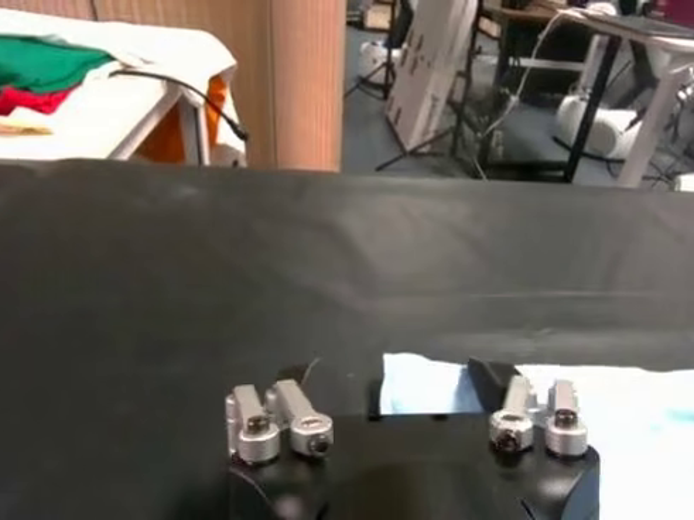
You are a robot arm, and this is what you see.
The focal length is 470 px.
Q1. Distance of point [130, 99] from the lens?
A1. Estimated at 54.9 centimeters.

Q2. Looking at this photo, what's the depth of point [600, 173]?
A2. About 247.1 centimeters from the camera.

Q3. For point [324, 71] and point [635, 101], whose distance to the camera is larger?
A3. point [635, 101]

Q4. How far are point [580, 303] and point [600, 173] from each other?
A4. Looks like 257.6 centimeters.

